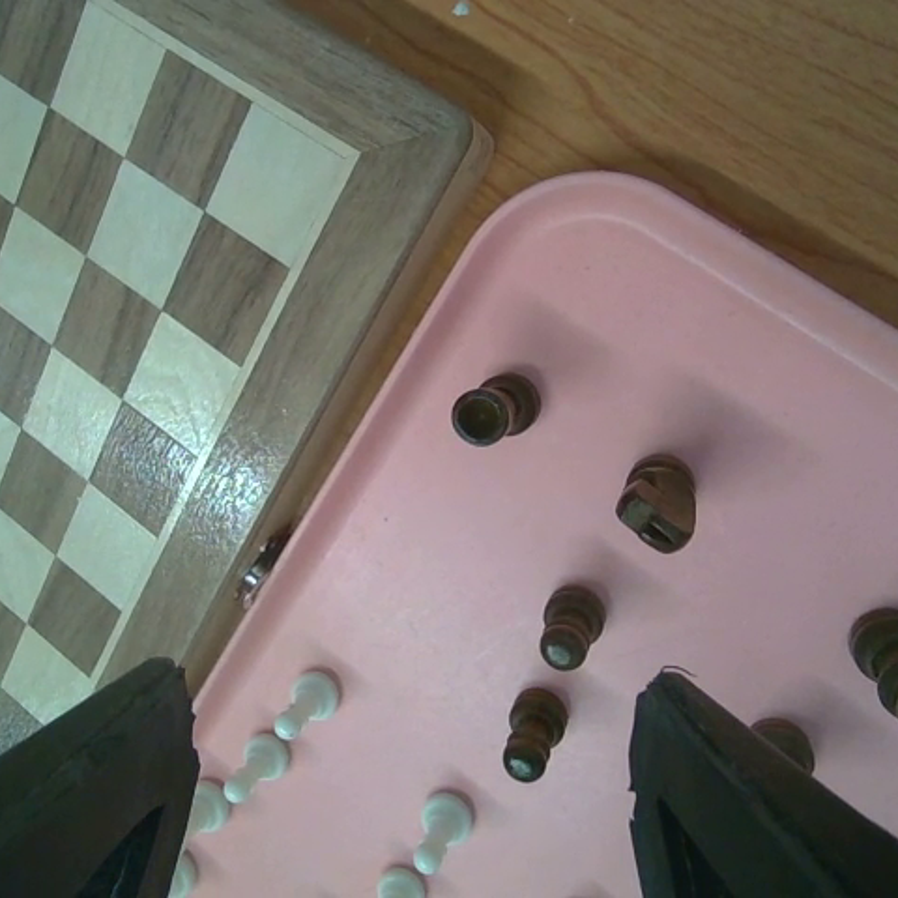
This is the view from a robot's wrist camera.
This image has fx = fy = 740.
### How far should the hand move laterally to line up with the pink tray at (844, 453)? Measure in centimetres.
Looks like 10.0 centimetres right.

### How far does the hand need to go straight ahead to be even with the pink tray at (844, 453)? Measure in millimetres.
Close to 85 millimetres.

